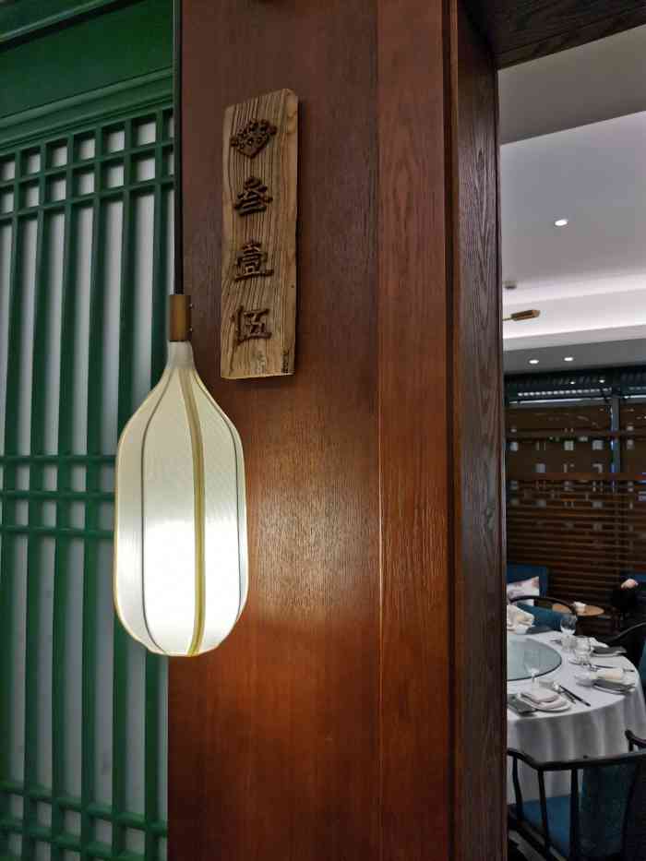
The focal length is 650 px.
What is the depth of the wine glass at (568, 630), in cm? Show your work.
Opposite edges: (568, 613), (567, 651)
Actual span ≈ 19.0 cm
Apparent span = sqrt((568 - 567)^2 + (651 - 613)^2) = 38 px
Distance = focal length * actual span / apparent span = 650 * 19.0 / 38 = 325.0 cm
